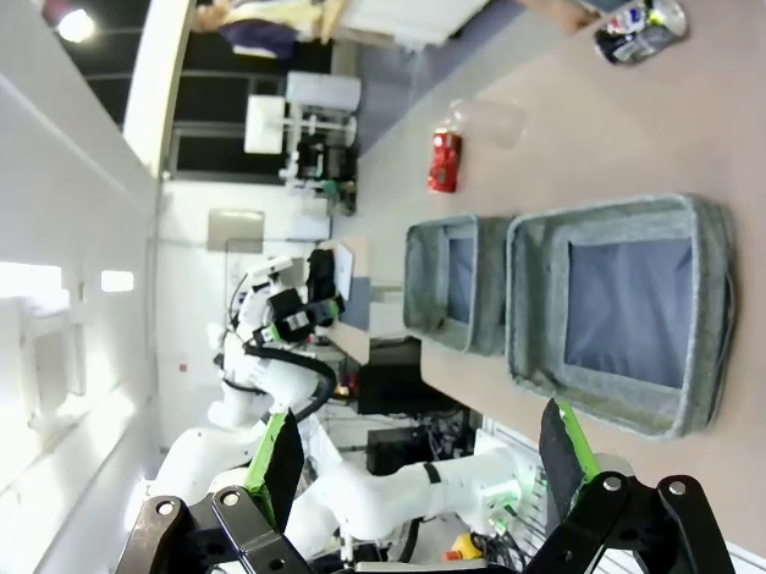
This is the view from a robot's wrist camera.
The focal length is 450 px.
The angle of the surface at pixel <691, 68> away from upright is 90 degrees.
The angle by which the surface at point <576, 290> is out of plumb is 86 degrees.
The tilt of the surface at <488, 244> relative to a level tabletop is 86 degrees.
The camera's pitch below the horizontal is 18 degrees.
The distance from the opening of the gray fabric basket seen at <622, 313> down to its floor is 72 mm.
